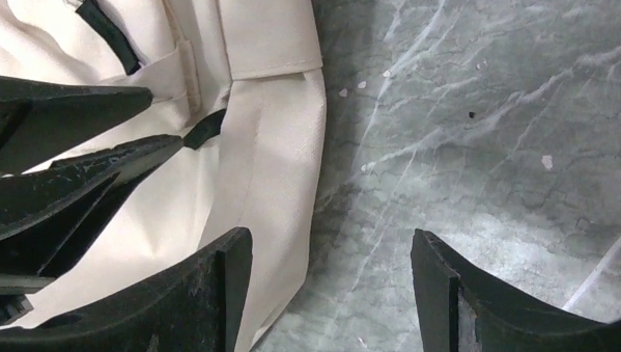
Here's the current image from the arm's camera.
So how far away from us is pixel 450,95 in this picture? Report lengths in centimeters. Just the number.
17

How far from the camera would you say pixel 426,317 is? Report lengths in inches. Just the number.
5

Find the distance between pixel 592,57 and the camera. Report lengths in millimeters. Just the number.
138

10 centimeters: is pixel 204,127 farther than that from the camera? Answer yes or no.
yes

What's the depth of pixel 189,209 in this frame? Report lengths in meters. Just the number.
0.27

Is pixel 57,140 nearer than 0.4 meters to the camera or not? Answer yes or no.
yes

